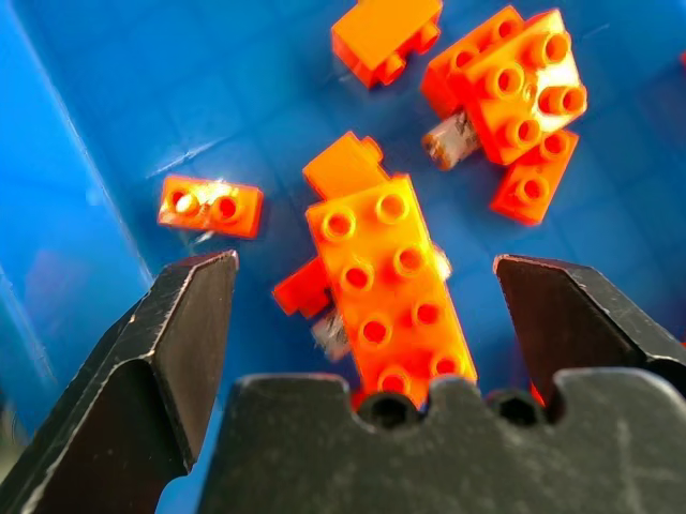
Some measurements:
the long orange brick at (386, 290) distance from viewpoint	4.3 inches.
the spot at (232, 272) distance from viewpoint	4.2 inches.
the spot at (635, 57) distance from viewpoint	5.6 inches.
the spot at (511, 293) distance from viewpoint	3.9 inches.
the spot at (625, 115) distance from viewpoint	5.5 inches.
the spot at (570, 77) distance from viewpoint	4.8 inches.
